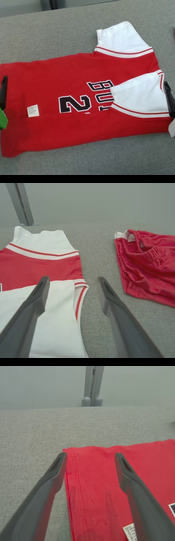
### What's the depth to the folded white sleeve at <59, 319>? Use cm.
15.4 cm.

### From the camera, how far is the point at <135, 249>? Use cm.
26.7 cm.

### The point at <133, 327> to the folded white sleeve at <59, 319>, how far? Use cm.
11.1 cm.

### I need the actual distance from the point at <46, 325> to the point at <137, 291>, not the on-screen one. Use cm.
14.4 cm.

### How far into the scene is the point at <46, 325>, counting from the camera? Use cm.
14.6 cm.

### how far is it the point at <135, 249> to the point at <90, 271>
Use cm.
11.3 cm.

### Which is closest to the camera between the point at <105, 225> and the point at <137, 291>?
The point at <137, 291>.

